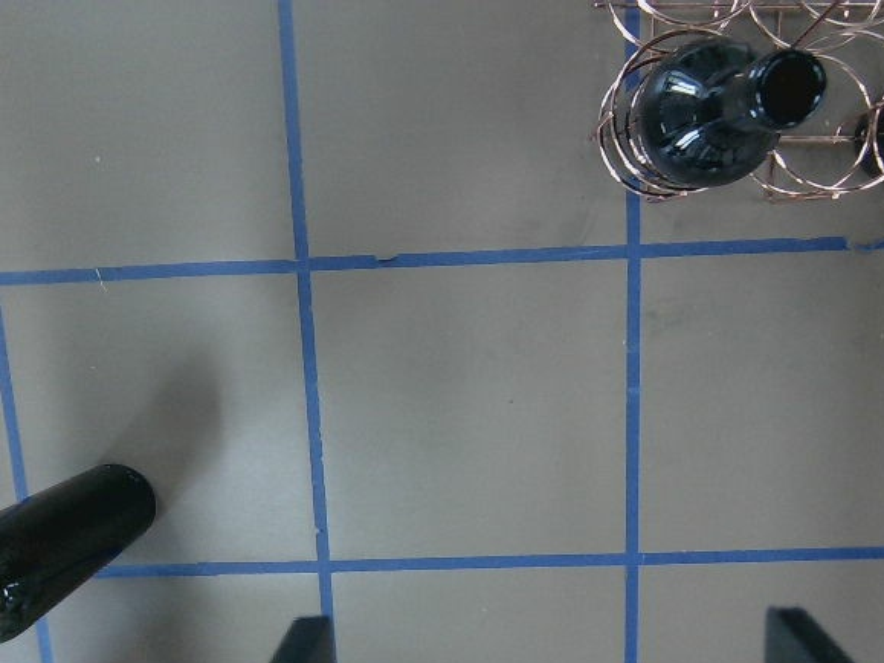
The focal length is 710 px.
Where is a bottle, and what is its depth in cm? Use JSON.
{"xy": [63, 533], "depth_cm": 45.6}
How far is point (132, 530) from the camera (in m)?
0.531
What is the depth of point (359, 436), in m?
0.552
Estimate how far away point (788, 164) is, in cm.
50.8
